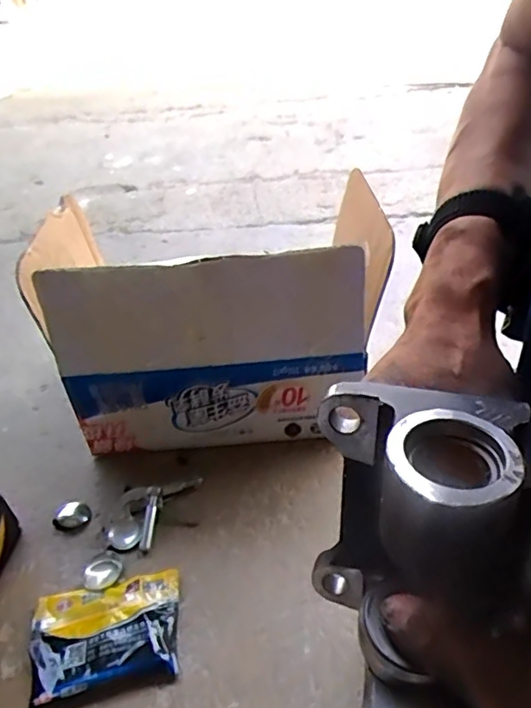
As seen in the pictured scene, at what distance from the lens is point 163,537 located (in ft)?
1.679

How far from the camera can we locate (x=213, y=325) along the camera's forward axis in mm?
494

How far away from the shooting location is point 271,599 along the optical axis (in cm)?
46.0

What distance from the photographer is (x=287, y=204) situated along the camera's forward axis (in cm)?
108.4

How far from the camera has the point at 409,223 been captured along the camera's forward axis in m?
1.004

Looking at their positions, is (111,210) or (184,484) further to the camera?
(111,210)

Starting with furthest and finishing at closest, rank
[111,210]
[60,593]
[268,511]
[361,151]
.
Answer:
[361,151] > [111,210] > [268,511] > [60,593]

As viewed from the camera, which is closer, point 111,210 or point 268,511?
point 268,511

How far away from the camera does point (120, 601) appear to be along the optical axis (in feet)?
1.482

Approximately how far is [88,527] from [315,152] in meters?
1.113

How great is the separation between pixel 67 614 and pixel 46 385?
323 millimetres

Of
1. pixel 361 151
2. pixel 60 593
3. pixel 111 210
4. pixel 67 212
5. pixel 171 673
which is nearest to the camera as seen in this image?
pixel 171 673

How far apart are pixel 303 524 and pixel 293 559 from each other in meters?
0.037

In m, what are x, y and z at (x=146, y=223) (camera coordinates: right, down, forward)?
(-0.224, -0.246, 1.044)

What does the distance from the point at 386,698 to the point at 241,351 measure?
0.327 metres

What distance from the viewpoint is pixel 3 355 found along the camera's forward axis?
746 millimetres

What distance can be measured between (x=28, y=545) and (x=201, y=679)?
20.9cm

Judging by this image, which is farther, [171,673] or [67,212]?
[67,212]

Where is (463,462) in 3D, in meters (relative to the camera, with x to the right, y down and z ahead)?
(0.069, 0.038, 0.193)

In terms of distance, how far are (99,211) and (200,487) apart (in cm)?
72.2

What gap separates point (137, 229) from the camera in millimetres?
1032

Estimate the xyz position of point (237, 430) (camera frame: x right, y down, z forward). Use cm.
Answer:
(-3.0, 8.1, 58.3)

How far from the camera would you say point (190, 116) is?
74.29 inches
